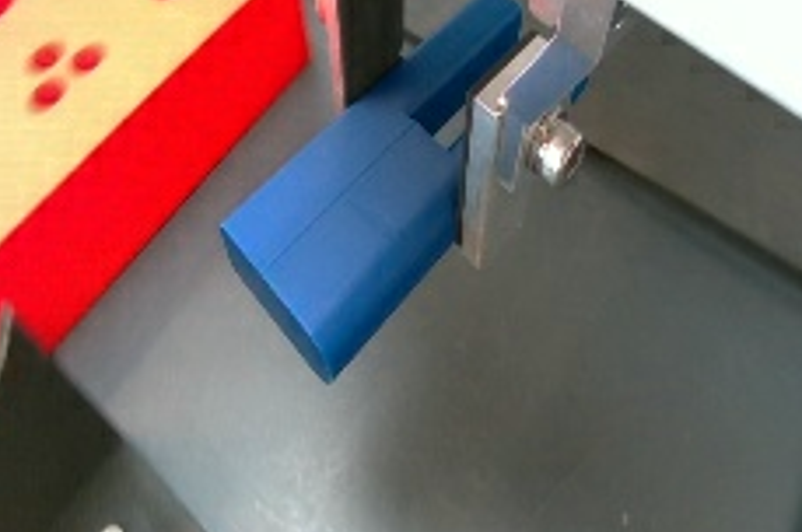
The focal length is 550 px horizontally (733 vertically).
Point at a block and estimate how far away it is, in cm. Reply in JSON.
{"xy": [358, 218], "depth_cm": 12.7}
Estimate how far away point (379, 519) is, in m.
0.199
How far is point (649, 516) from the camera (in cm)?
19.5
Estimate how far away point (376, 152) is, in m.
0.136
